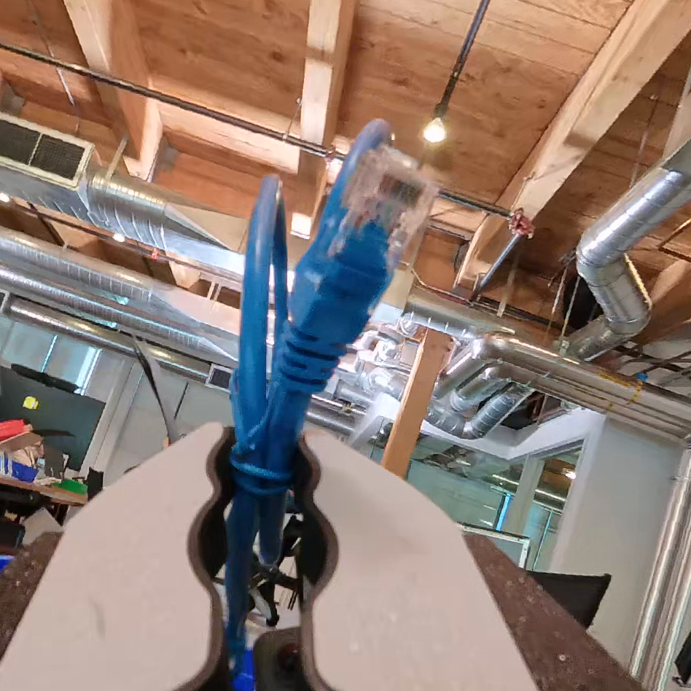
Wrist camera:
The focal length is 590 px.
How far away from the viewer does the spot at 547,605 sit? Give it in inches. 3.1
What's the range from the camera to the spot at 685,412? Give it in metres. 3.902
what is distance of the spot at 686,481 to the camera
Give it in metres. 3.992
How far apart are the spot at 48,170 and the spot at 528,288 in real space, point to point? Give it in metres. 3.408
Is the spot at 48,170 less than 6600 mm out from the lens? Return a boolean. true
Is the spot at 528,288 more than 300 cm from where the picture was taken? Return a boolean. true
